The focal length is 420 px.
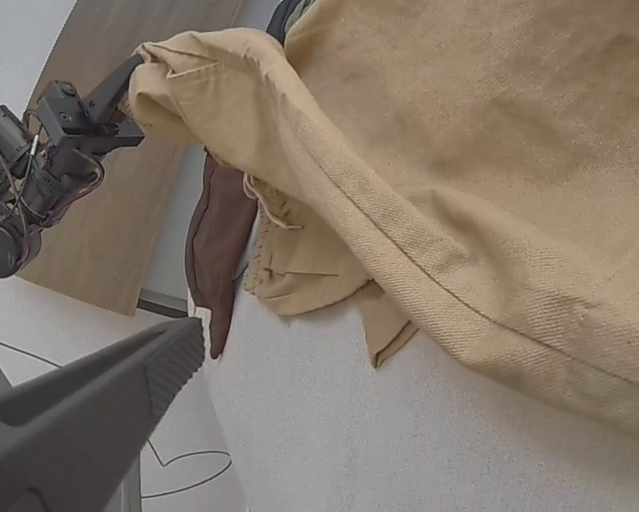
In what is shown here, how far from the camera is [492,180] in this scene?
0.472ft

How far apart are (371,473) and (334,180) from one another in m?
0.143

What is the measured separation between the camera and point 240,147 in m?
0.272

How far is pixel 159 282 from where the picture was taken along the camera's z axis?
1.042 m

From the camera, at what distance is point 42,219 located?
1.288 feet

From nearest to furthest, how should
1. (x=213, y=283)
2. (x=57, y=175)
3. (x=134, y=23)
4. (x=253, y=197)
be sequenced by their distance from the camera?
(x=57, y=175) → (x=253, y=197) → (x=213, y=283) → (x=134, y=23)

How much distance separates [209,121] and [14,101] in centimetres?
93.2

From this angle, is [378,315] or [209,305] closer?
[378,315]

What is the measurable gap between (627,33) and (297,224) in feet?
0.971

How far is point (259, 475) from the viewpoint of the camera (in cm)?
34.9

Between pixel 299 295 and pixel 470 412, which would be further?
pixel 299 295

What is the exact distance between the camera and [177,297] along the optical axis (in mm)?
1059

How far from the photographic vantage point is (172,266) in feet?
3.423

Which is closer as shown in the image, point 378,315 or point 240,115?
point 378,315

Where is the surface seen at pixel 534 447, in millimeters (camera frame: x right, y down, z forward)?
(64, 65, 126)

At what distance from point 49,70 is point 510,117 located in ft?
3.546

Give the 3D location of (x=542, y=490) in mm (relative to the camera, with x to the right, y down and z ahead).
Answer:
(63, 77, 119)

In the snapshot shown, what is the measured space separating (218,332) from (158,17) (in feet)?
2.564

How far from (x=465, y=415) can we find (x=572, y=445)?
0.160 ft

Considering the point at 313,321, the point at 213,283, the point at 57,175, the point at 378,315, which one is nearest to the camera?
the point at 378,315

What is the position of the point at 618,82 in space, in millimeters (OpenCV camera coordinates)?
(91, -48, 102)

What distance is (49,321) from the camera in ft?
3.123

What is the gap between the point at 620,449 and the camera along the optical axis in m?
0.098
